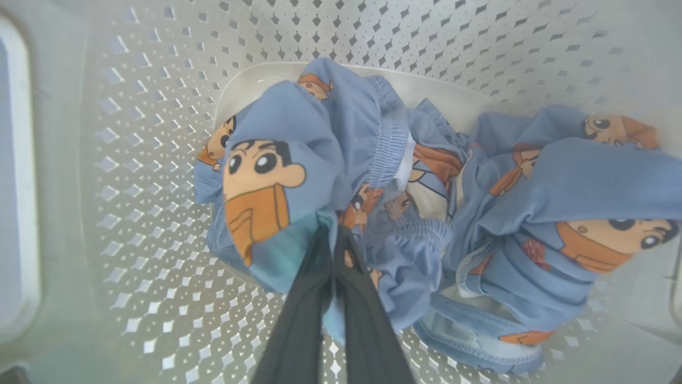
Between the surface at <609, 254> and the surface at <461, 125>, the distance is 5.3 in.
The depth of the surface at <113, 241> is 5.3 in.
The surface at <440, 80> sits 7.3 in from the camera.
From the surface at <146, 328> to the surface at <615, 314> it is 10.4 in.
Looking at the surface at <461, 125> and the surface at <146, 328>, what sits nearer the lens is the surface at <146, 328>.
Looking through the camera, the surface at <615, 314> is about 5.5 in away.
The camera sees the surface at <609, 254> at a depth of 4.4 in.
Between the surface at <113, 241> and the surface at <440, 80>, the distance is 8.7 in.
